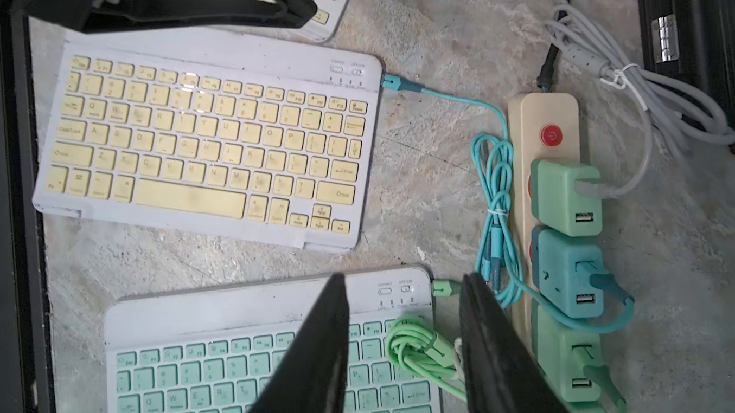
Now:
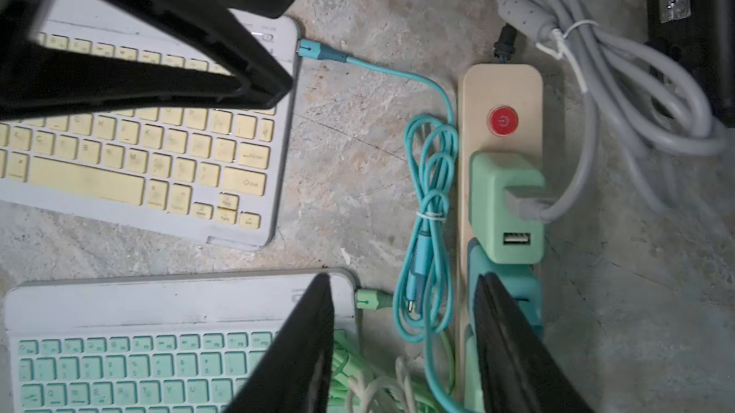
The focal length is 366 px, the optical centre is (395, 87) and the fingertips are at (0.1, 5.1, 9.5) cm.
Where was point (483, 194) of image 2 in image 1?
[556, 187]
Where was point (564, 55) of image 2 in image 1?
[627, 86]
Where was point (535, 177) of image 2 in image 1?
[595, 172]
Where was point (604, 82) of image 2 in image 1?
[655, 101]
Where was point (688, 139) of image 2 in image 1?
[712, 139]
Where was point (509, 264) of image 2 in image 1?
[580, 236]
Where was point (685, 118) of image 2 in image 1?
[708, 127]
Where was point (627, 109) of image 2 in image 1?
[673, 123]
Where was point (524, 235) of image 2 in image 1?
[589, 215]
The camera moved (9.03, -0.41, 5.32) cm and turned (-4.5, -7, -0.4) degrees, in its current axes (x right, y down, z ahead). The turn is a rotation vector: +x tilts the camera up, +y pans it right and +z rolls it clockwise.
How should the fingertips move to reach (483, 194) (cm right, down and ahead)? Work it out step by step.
Match in image 1: (556, 187)
Lens distortion: small
With the camera's turn undone = (556, 187) rotated by (4.5, 7, 0.4) degrees = (608, 163)
Shift in x = 608 - 483 = 125 px
Pixels from centre = 608 - 395 = 213 px
Depth = (focal length · move right - pixels from centre · move ahead) / shift = (366 · 9.03 - 213 · 5.32) / 125 = (3304.98 - 1133.16) / 125 = 2171.82 / 125 = 17.4 cm
Right of the camera ≈ 4.2 cm
Down from the camera ≈ 4.7 cm
Offset = (right, down, depth) - fingertips = (4.2, 4.7, 17.4) - (0.1, 5.1, 9.5) = (4.1, -0.4, 7.9) cm
Between the fingers? no
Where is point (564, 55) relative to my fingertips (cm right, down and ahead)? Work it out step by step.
Match in image 1: (627, 86)
Lens distortion: small
With the camera's turn undone = (627, 86) rotated by (4.5, 7, 0.4) degrees = (696, 58)
Shift in x = 696 - 564 = 132 px
Pixels from centre = 696 - 395 = 301 px
Depth = (focal length · move right - pixels from centre · move ahead) / shift = (366 · 9.03 - 301 · 5.32) / 132 = (3304.98 - 1601.32) / 132 = 1703.66 / 132 = 12.9 cm
Right of the camera = (x - centre x) · depth / focal length = (564 - 395) · 12.9 / 366 = 6.0 cm
Down from the camera = (y - centre y) · depth / focal length = (55 - 87) · 12.9 / 366 = -1.1 cm
Offset = (right, down, depth) - fingertips = (6.0, -1.1, 12.9) - (0.1, 5.1, 9.5) = (5.9, -6.2, 3.4) cm
Between the fingers? no
